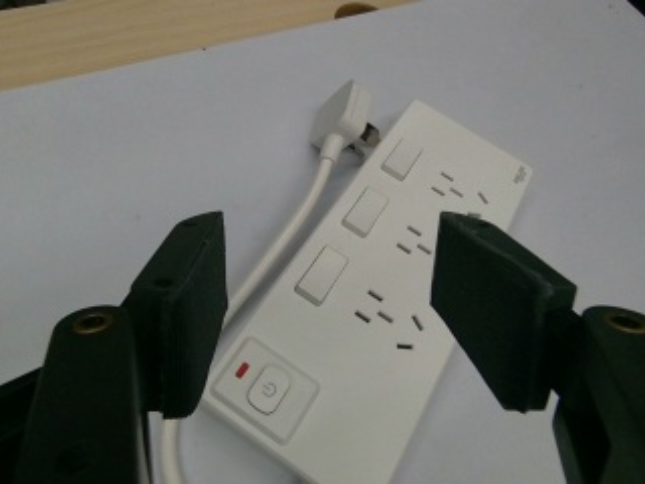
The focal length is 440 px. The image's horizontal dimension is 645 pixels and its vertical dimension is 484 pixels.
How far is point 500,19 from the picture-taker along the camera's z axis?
0.372m

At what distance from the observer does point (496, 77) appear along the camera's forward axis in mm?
338

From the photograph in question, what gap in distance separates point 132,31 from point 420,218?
25.4cm

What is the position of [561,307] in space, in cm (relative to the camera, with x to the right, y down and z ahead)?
(4.1, 1.1, 7.7)

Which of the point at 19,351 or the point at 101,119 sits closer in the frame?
the point at 19,351

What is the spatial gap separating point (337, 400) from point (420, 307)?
2.37 inches

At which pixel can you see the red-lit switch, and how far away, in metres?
(265,386), 0.179 metres

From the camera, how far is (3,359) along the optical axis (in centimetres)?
18.7

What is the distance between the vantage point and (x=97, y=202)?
0.229 metres

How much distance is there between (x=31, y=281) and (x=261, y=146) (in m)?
0.144

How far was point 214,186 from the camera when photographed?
0.814ft

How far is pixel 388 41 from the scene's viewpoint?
332mm

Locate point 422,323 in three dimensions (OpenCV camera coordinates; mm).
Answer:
(47, 38, 208)

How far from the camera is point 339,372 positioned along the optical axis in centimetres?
19.0

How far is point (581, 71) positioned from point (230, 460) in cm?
38.3

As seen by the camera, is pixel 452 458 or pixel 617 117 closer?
pixel 452 458

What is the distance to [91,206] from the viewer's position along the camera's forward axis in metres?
0.228

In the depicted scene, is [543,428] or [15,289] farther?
[543,428]
